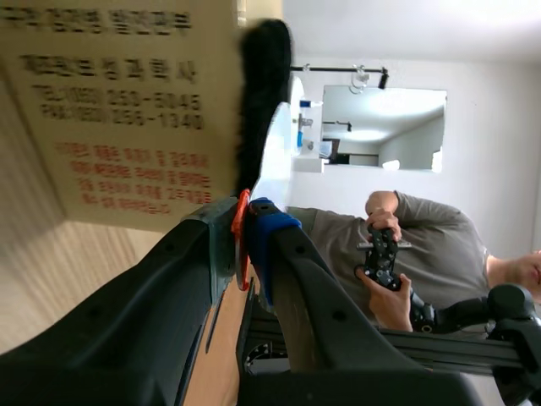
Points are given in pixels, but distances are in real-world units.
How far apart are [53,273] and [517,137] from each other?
2.805 m

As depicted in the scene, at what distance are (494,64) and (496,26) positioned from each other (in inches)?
20.68

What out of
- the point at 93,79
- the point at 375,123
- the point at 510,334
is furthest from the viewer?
the point at 375,123

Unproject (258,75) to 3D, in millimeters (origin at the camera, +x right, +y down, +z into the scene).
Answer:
(-6, -47, 123)

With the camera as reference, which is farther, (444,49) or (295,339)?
(444,49)

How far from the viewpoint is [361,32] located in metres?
2.013

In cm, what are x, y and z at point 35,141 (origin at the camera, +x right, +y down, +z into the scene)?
(-11.4, -2.8, 15.5)

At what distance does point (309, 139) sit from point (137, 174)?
94.94 inches

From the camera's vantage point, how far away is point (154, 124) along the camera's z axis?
139 mm

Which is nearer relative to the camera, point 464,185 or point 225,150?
point 225,150

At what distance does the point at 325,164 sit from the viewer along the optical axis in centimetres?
253.1

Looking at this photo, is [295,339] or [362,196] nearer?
[295,339]

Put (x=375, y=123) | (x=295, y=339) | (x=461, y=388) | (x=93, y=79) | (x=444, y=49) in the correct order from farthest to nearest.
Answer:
(x=375, y=123)
(x=444, y=49)
(x=93, y=79)
(x=295, y=339)
(x=461, y=388)

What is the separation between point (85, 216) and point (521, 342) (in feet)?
2.955

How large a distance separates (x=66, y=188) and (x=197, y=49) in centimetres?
10.5

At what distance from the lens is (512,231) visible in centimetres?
231.5

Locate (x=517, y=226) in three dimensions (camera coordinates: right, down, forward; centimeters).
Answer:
(171.3, 17.9, 230.8)

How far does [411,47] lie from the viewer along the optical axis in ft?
7.022

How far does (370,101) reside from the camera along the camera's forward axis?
2.478 metres

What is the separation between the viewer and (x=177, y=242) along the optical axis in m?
0.089

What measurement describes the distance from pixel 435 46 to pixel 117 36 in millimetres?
2443

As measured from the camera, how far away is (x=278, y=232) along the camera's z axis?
99 mm

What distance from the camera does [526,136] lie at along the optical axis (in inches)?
89.16
